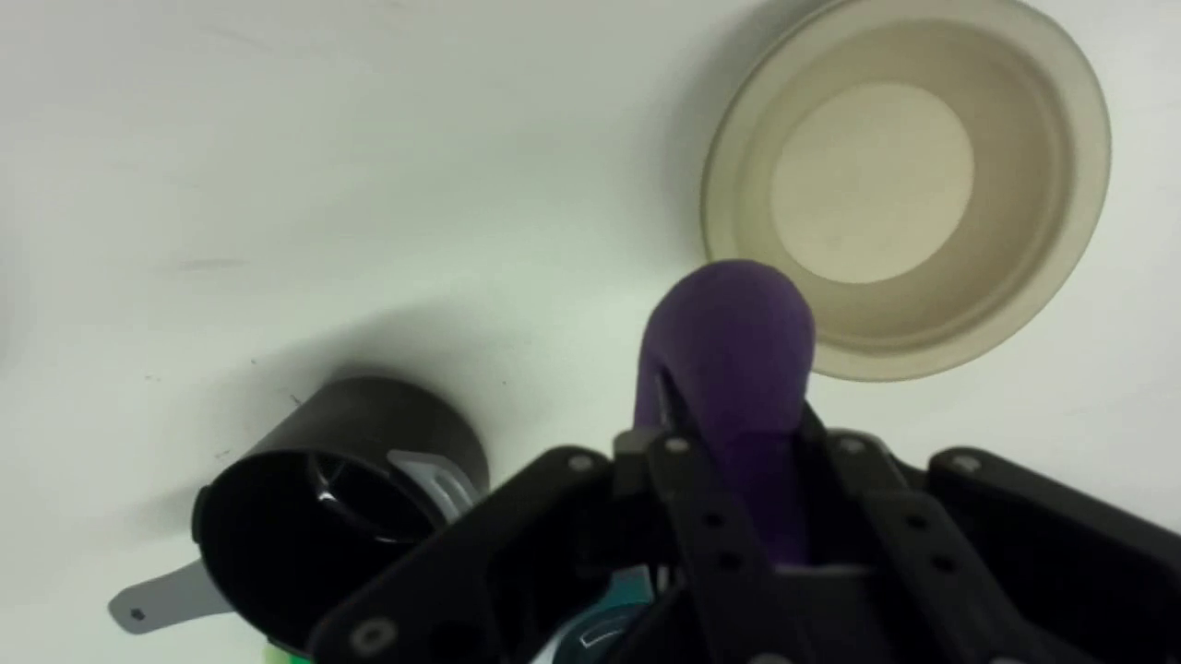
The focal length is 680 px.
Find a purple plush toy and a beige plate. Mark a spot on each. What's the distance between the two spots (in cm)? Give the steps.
Purple plush toy: pixel (723, 337), depth ≈ 15.3 cm
Beige plate: pixel (871, 183), depth ≈ 30.0 cm
Gap in the image plane ≈ 11.6 cm
Depth gap = 30.0 − 15.3 = 14.7 cm
Straight-line distance = √(gap in the image plane² + depth gap²) = √(11.6² + 14.7²) = 18.7 cm
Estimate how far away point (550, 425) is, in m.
0.357
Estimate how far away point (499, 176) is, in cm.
31.0
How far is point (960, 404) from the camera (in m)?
0.345
